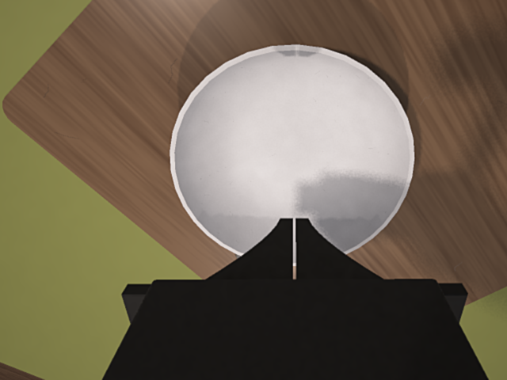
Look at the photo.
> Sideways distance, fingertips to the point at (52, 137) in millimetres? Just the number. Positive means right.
-189
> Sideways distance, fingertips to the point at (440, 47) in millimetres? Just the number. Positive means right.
102
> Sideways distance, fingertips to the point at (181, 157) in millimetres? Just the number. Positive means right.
-78
